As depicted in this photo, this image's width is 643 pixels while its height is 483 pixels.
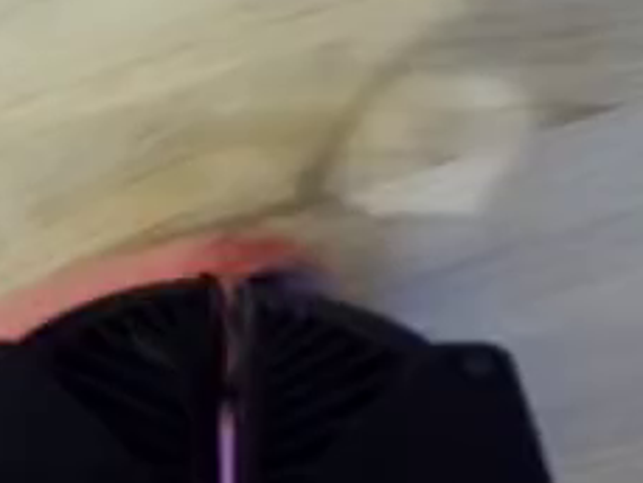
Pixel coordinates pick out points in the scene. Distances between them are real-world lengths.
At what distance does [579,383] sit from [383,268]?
0.06 metres

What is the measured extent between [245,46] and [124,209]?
6.4 centimetres

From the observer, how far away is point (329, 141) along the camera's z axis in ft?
1.02

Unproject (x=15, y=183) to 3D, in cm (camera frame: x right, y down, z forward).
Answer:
(-10.0, -1.9, 32.7)

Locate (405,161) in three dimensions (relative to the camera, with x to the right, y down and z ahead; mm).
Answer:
(24, -24, 309)

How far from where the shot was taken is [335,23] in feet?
1.02

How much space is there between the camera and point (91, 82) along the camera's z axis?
322mm

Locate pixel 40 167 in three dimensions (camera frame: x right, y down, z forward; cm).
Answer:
(-9.1, -2.4, 32.5)

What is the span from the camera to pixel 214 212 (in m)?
0.32

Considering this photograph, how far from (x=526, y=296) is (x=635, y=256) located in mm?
32

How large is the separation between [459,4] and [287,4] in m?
0.05

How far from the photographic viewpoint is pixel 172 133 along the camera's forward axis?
1.045 ft

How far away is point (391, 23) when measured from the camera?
308 millimetres

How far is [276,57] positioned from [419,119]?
47mm

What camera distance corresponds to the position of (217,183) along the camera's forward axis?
1.040 feet

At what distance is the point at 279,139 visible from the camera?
314mm

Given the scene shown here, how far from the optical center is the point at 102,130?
32.2cm
